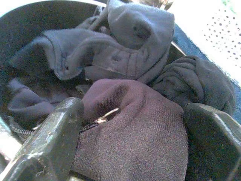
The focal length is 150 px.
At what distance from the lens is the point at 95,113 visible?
11.0 centimetres

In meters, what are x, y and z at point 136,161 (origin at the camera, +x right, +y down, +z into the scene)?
(0.008, 0.036, 0.078)

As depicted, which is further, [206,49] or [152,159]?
[206,49]

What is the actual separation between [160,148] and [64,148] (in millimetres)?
49

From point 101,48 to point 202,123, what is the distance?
6.02 inches

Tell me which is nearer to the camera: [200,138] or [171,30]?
[200,138]

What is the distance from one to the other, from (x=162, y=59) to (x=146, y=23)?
0.051m

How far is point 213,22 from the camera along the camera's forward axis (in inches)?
10.36

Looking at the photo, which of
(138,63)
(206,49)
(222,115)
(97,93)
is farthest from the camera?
(206,49)

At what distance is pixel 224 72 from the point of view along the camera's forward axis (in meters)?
0.242

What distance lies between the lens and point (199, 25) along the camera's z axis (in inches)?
11.01

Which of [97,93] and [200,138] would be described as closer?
[200,138]

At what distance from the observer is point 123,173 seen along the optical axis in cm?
7.6

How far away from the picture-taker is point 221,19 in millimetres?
252

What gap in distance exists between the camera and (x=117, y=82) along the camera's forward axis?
0.115 meters

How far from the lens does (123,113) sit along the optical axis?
0.098 meters

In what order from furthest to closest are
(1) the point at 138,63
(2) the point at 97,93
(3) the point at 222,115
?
(1) the point at 138,63 → (2) the point at 97,93 → (3) the point at 222,115

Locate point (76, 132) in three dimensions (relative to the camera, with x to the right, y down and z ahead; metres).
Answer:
(-0.024, 0.022, 0.080)

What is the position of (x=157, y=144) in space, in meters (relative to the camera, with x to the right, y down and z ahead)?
(0.019, 0.029, 0.083)

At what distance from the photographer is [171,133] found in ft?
0.293

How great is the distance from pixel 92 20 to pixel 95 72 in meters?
0.079

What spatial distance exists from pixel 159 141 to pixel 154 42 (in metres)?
0.136

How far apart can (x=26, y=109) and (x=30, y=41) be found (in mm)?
100
